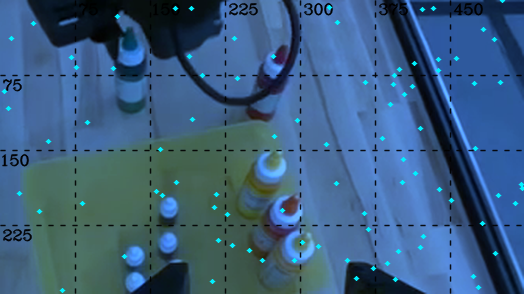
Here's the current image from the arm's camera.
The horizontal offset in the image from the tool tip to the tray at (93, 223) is 152 millimeters to the left.
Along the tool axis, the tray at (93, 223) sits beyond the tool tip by 391 millimeters.
